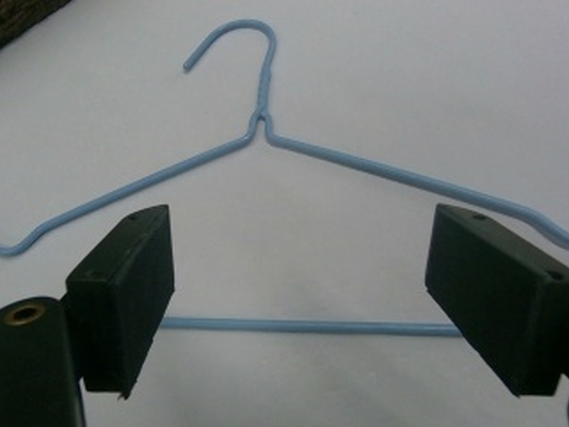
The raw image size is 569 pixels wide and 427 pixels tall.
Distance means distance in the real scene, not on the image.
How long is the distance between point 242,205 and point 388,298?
8.3 cm

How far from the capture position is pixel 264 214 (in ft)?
0.64

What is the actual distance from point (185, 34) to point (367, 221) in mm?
186

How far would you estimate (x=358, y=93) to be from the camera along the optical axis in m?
0.22

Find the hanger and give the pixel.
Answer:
(265, 93)

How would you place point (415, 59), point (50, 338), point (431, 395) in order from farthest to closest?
point (415, 59), point (431, 395), point (50, 338)

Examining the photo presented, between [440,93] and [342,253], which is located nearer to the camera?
[342,253]

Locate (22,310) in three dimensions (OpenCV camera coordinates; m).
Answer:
(-0.047, 0.017, 0.066)

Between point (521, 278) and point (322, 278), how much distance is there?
0.11 meters

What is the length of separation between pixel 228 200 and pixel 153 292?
12.1 cm

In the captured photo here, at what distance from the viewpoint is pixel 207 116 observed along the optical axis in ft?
0.75

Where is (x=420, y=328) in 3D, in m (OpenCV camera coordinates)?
(0.055, 0.047, 0.159)

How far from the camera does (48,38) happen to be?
0.29 meters

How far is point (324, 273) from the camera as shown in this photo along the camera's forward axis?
177 millimetres

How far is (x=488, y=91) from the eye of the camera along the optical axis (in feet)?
0.68

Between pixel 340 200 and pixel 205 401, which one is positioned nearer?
pixel 205 401

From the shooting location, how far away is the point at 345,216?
0.615ft

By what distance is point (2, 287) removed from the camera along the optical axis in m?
0.20
